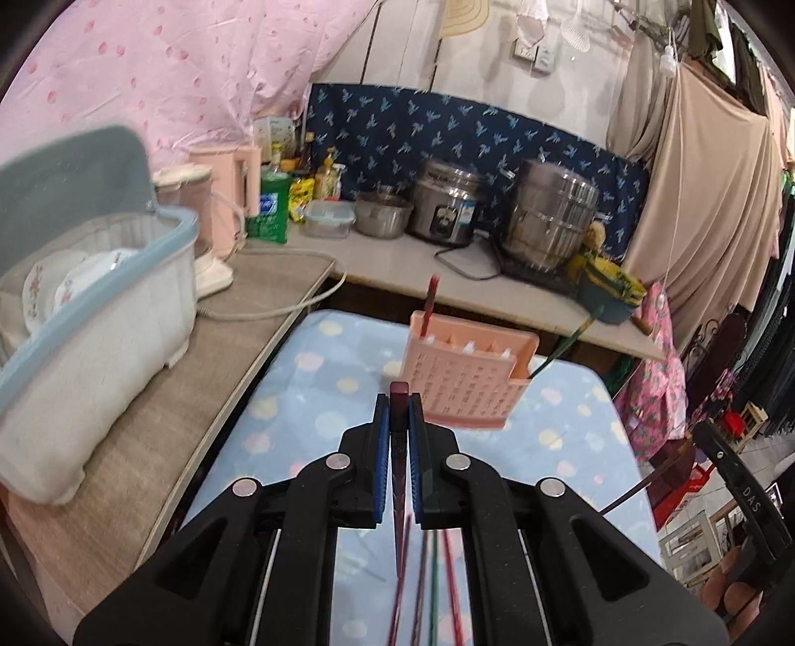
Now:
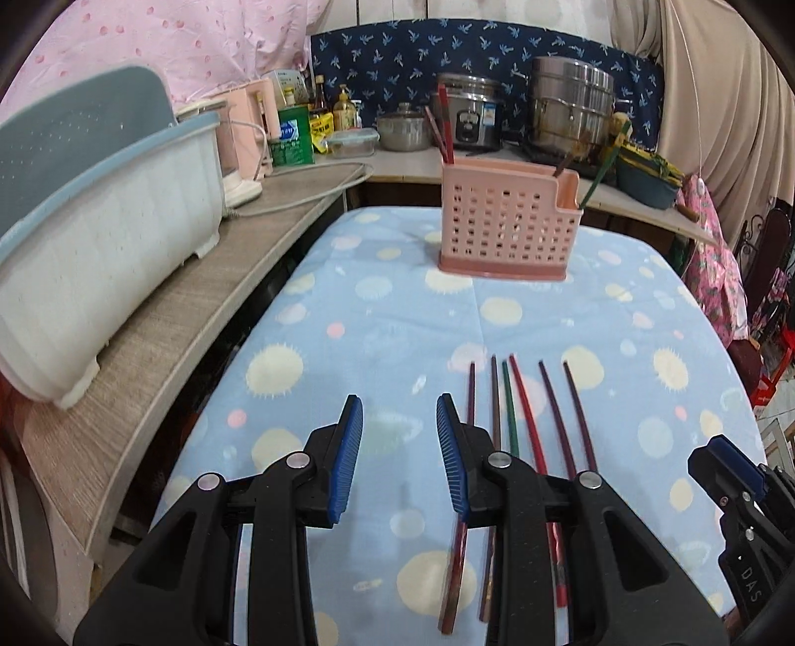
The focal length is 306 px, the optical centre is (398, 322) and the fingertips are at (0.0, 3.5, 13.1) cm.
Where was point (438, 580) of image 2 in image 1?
out of view
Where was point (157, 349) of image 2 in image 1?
[142, 476]
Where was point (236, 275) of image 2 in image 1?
[209, 407]
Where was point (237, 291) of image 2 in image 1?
[212, 429]
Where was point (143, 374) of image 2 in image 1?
[134, 500]
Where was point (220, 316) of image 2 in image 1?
[198, 456]
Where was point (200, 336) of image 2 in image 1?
[183, 476]
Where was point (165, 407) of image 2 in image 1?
[160, 535]
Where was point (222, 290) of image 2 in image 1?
[197, 424]
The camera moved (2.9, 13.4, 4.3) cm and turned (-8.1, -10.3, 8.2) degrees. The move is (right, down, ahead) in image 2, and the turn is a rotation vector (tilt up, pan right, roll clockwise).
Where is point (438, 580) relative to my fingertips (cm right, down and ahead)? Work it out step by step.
Match in image 1: out of view, so can't triangulate
Depth ≈ 14.9 cm
Right of the camera ≈ 2.7 cm
Down from the camera ≈ 17.3 cm
Offset = (right, down, depth) - fingertips = (2.7, 17.3, 14.9) - (0.0, 3.5, 13.1) = (2.7, 13.8, 1.8) cm
Is that point where the fingertips would close? no
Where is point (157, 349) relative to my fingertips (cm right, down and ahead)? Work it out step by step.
Match in image 1: (142, 476)
Lens distortion: too large to triangulate
Depth ≈ 22.3 cm
Right of the camera ≈ -22.9 cm
Down from the camera ≈ 2.5 cm
Offset = (right, down, depth) - fingertips = (-22.9, 2.5, 22.3) - (0.0, 3.5, 13.1) = (-22.9, -1.0, 9.2) cm
Is that point where the fingertips would close? no
